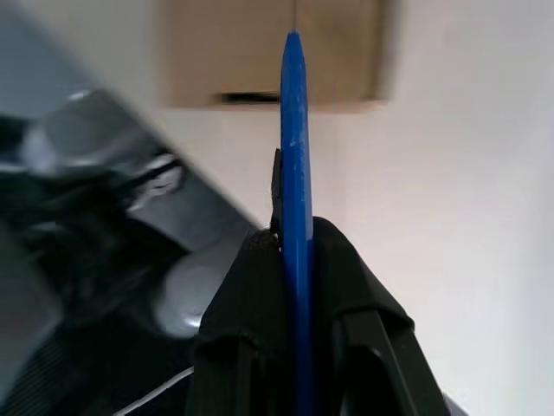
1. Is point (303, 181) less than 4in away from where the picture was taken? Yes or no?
yes
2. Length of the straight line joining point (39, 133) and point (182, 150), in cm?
27.4cm
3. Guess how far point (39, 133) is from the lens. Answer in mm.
393mm
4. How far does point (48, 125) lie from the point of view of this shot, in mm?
397mm
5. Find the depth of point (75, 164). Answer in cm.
41.2cm
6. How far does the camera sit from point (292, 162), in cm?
7.9cm
